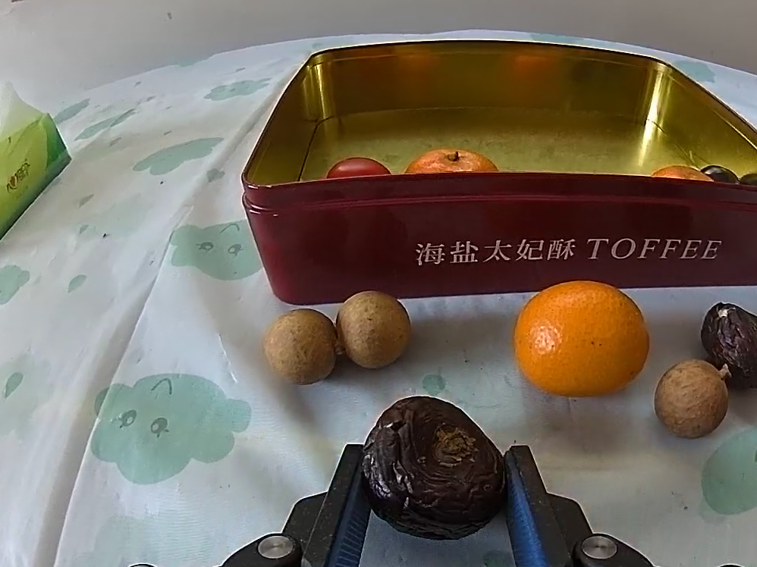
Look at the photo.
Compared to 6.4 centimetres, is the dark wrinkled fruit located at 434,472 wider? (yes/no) No.
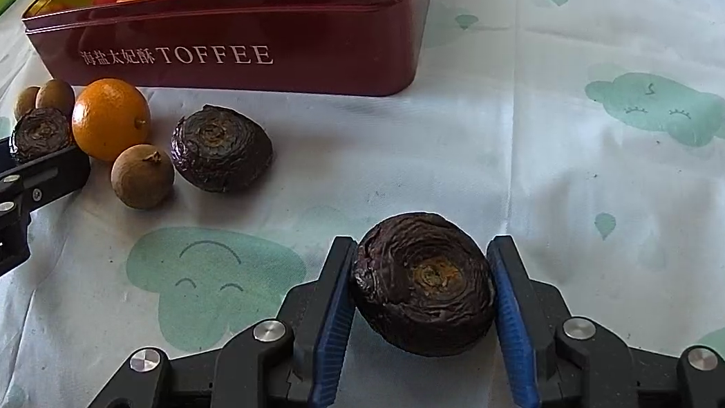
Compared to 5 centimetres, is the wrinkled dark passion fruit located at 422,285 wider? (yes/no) No.
